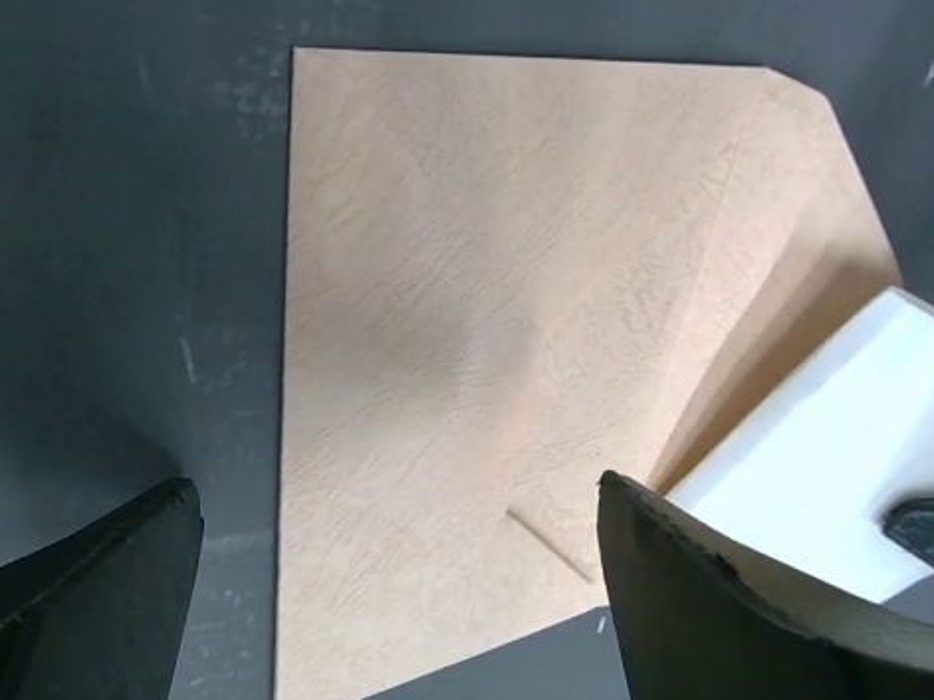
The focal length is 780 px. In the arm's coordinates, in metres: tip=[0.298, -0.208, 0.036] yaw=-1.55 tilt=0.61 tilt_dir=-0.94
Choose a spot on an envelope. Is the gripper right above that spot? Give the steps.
Envelope: at (564, 264)
Where the gripper would land: (347, 442)
Error right in the picture ≈ 0.053 m
Error up in the picture ≈ 0.031 m
Picture right, in the arm's axes = (cos(yaw), sin(yaw)) = (cos(-1.55), sin(-1.55)) = (0.021, -1.000)
Picture up, in the arm's axes = (-sin(yaw), cos(yaw)) = (1.000, 0.021)
Move = error right · picture right + error up · picture up = 0.053 · (0.021, -1.000) + 0.031 · (1.000, 0.021) = (0.032, -0.052) m
Target = tip + move = (0.298, -0.208) + (0.032, -0.052) = (0.330, -0.260) m
Length of the move = √(0.032² + (-0.052)²) = 0.061 m
Lined up (within 0.02 m)? 0.061 ≥ 0.02, so no
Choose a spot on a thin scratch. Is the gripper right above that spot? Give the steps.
Thin scratch: at (514, 514)
Where the gripper would land: (347, 442)
Error right in the picture ≈ 0.048 m
Error up in the picture ≈ -0.040 m
Picture right, in the arm's axes = (cos(yaw), sin(yaw)) = (cos(-1.55), sin(-1.55)) = (0.021, -1.000)
Picture up, in the arm's axes = (-sin(yaw), cos(yaw)) = (1.000, 0.021)
Move = error right · picture right + error up · picture up = 0.048 · (0.021, -1.000) + (-0.040) · (1.000, 0.021) = (-0.039, -0.049) m
Target = tip + move = (0.298, -0.208) + (-0.039, -0.049) = (0.259, -0.257) m
Length of the move = √((-0.039)² + (-0.049)²) = 0.063 m
Lined up (within 0.02 m)? 0.063 ≥ 0.02, so no
